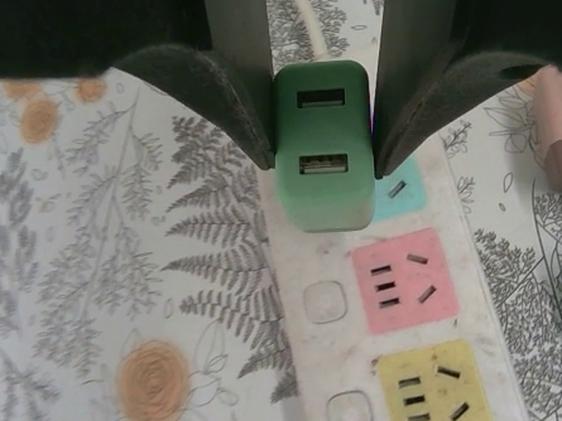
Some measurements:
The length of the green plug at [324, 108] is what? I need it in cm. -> About 4.8 cm.
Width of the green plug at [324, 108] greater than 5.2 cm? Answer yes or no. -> No.
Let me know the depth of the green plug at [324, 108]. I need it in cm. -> About 12.9 cm.
